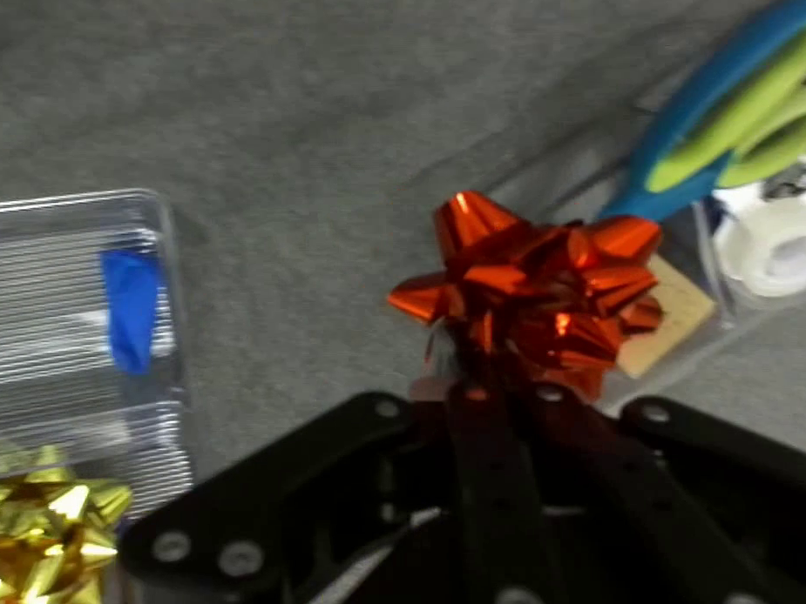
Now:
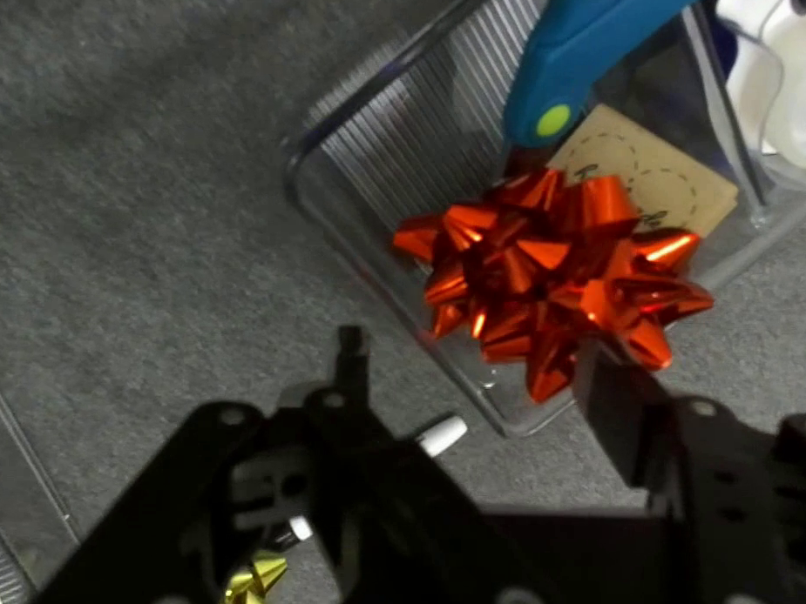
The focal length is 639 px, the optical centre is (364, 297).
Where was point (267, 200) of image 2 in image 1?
[399, 274]
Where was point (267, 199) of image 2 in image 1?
[399, 274]
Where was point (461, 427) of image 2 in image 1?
hidden
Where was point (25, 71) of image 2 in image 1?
[278, 183]
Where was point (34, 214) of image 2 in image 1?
[255, 268]
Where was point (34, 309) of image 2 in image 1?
[236, 328]
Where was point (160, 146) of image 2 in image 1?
[342, 234]
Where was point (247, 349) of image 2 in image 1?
[360, 371]
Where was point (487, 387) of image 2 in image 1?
hidden
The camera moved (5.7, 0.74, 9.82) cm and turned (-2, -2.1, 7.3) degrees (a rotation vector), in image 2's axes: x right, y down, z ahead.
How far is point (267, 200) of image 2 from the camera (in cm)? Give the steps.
In image 1: (399, 274)
Lens distortion: small
Corrected for the turn = (399, 274) rotated by (2, 2.1, -7.3) degrees = (418, 246)
Disparity in x = 418 - 267 = 151 px
Pixels from centre = 418 - 364 = 54 px
Depth = (focal length * move right - pixels from centre * move ahead) / disparity = (639 * 5.7 - 54 * 9.82) / 151 = (3642.3 - 530.28) / 151 = 3112.02 / 151 = 20.6 cm
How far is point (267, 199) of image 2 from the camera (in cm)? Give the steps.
In image 1: (399, 274)
Lens distortion: small
Corrected for the turn = (399, 274) rotated by (2, 2.1, -7.3) degrees = (418, 246)
Disparity in x = 418 - 267 = 151 px
Pixels from centre = 418 - 364 = 54 px
Depth = (focal length * move right - pixels from centre * move ahead) / disparity = (639 * 5.7 - 54 * 9.82) / 151 = (3642.3 - 530.28) / 151 = 3112.02 / 151 = 20.6 cm
